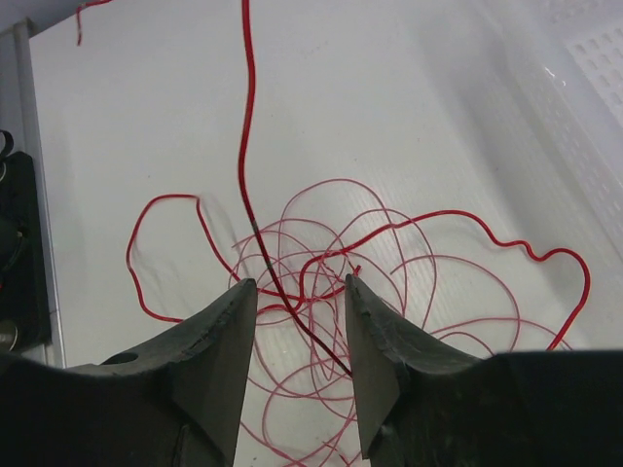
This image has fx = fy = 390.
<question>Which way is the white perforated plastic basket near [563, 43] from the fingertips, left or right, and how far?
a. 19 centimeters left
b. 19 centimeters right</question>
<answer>b</answer>
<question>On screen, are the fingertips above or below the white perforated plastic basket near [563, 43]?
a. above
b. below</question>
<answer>b</answer>
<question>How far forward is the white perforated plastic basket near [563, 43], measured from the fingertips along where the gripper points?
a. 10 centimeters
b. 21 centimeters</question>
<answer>b</answer>
